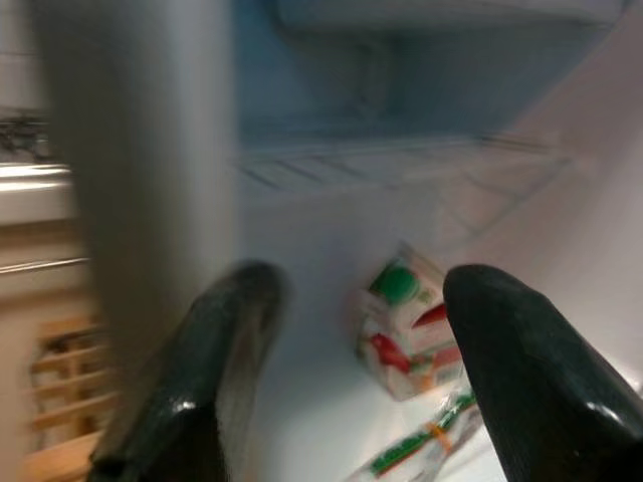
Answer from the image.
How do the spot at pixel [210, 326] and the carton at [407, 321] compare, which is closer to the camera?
Pretty sure it's the spot at pixel [210, 326].
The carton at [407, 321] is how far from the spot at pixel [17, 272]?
Straight line: 0.44 m.
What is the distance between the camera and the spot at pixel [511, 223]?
I'd estimate 0.42 m.
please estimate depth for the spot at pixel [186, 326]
Maybe 0.06 m.
